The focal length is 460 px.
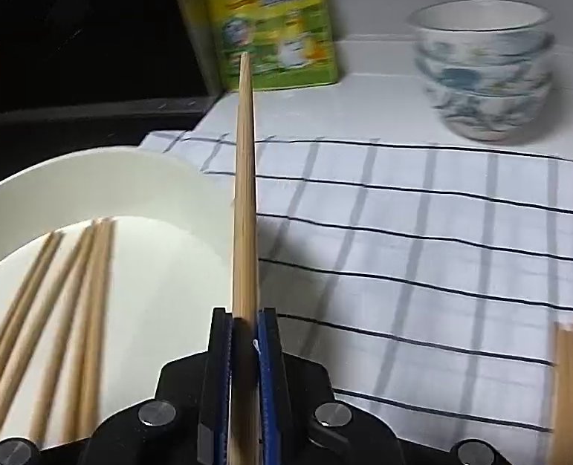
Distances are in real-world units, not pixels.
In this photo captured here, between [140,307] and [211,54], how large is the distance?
0.308 meters

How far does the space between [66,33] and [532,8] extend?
49.9 cm

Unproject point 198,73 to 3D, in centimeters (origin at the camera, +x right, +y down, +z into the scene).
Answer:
(-9.1, -16.9, 45.7)

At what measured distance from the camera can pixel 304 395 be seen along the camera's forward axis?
8.9 centimetres

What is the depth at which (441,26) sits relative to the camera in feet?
1.144

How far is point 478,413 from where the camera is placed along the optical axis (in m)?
0.208

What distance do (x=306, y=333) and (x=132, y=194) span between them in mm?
156

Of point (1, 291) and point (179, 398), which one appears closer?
point (179, 398)

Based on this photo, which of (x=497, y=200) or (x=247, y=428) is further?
(x=497, y=200)

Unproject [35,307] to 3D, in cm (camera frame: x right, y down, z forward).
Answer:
(-17.3, 5.4, 28.1)

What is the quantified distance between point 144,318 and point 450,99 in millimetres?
269

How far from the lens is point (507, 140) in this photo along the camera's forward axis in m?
0.348

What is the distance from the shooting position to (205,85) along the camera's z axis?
0.468 meters

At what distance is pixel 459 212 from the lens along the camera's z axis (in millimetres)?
300

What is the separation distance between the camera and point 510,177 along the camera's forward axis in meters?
0.298

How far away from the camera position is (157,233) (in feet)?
1.014

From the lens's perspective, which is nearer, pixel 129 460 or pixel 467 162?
pixel 129 460

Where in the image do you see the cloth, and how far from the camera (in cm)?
(462, 249), 28.2 cm
